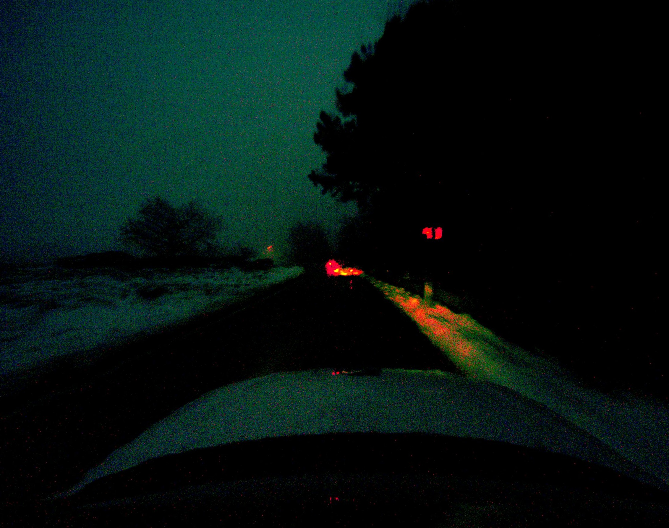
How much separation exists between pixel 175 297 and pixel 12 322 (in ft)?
13.0

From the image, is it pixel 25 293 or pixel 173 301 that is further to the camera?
pixel 25 293

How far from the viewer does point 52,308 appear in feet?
29.3

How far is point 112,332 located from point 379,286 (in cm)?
1225

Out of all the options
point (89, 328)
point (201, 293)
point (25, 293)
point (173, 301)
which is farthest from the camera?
point (25, 293)

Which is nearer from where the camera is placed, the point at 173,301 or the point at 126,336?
the point at 126,336

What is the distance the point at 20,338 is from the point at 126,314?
213 centimetres

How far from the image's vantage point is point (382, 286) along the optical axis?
51.3ft

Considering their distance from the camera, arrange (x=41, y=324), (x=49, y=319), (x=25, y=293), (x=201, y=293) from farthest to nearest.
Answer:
(x=25, y=293) > (x=201, y=293) > (x=49, y=319) > (x=41, y=324)

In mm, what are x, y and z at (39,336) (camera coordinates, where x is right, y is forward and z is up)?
(-5677, 6120, -1390)

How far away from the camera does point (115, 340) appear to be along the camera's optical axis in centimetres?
586

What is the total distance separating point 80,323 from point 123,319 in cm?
77

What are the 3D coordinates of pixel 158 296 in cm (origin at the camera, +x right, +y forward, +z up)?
(-608, 1070, -114)

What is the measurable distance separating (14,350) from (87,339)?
914 mm

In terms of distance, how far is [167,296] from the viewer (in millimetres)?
11012

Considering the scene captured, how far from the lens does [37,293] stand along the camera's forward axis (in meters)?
13.2

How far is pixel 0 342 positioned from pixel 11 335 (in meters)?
0.46

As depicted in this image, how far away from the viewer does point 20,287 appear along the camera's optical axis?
619 inches

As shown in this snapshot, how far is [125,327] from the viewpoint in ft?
22.1

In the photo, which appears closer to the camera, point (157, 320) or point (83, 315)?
point (157, 320)

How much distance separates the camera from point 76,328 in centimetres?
679

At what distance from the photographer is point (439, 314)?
753 centimetres

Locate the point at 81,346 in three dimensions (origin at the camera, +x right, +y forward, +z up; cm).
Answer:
(-427, 532, -140)
